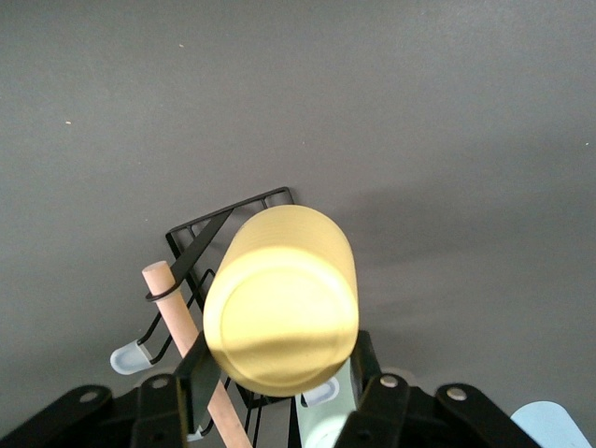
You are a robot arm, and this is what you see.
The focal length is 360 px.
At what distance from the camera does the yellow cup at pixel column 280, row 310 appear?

Approx. 0.134 metres

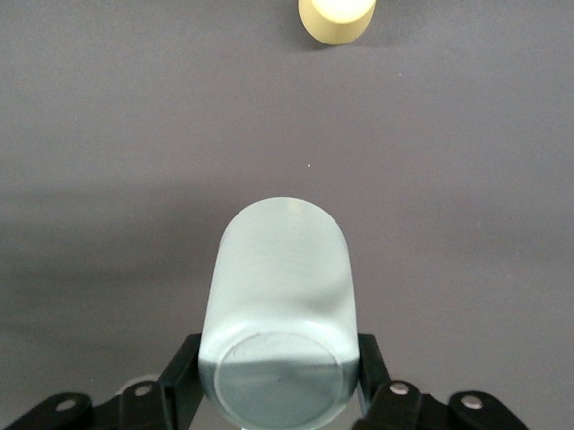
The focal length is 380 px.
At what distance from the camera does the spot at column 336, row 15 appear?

Approx. 0.315 metres

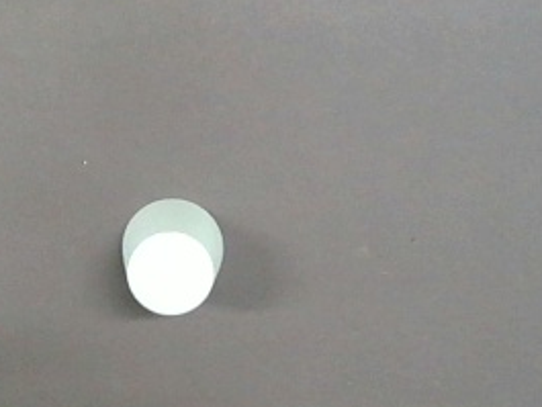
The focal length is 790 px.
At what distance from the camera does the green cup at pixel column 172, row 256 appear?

Approx. 0.509 metres

